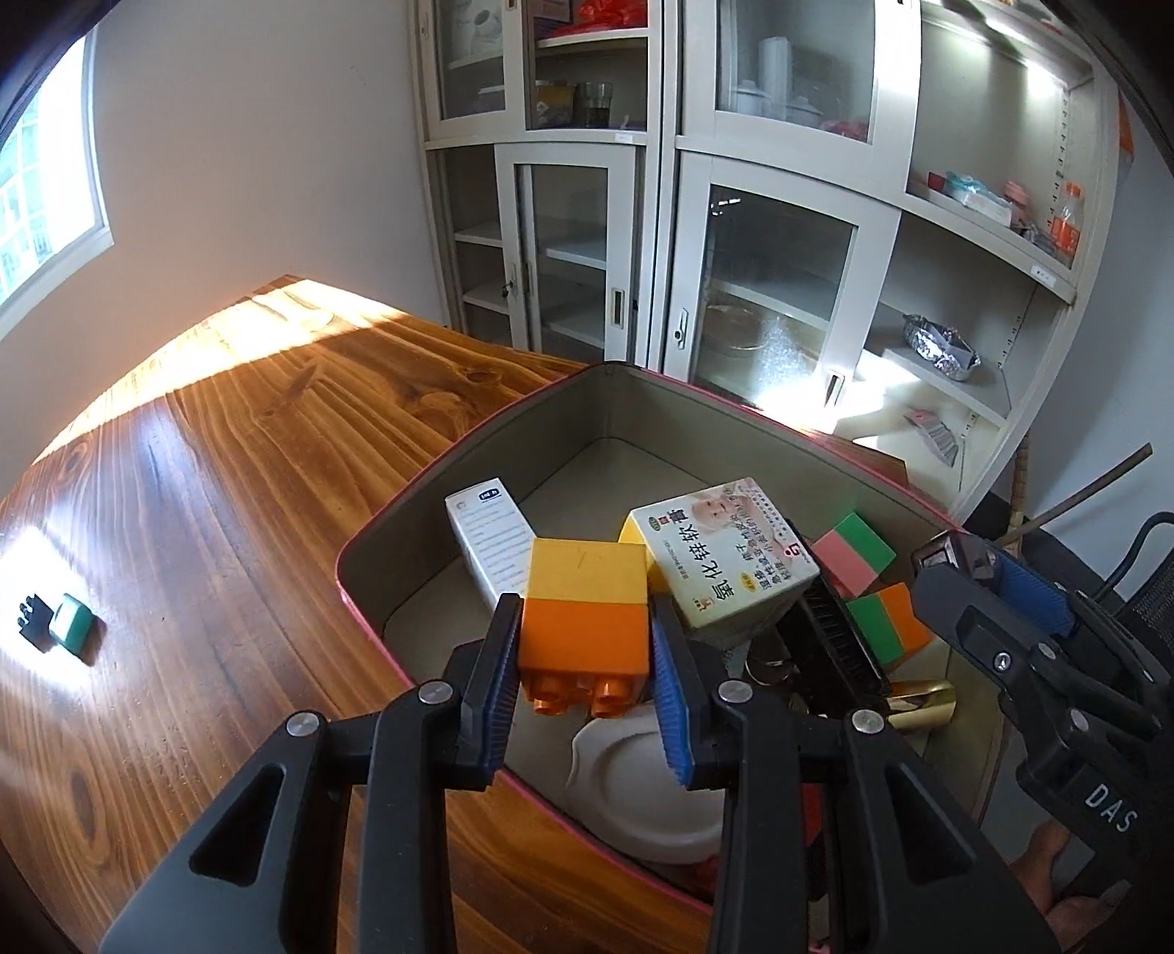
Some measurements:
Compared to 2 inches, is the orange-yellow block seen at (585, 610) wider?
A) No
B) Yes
A) No
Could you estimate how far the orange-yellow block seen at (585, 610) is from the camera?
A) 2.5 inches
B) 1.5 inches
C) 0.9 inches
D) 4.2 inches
D) 4.2 inches
